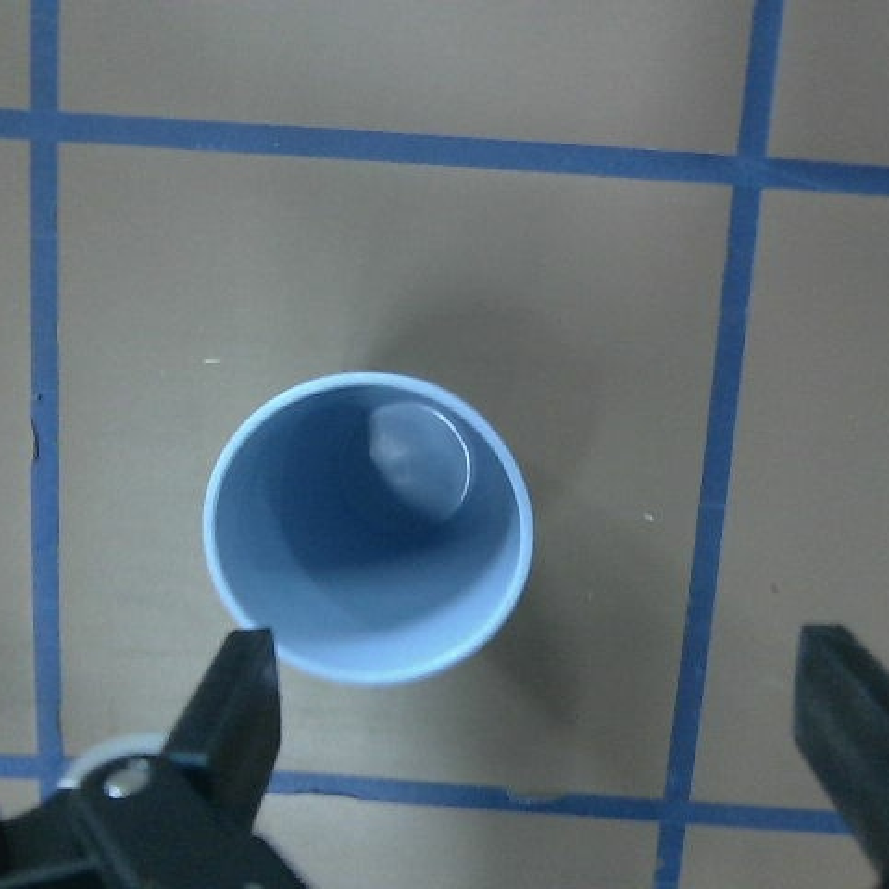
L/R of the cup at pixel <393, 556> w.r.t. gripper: Left
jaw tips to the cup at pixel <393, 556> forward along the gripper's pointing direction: 13 cm
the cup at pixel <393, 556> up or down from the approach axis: Down
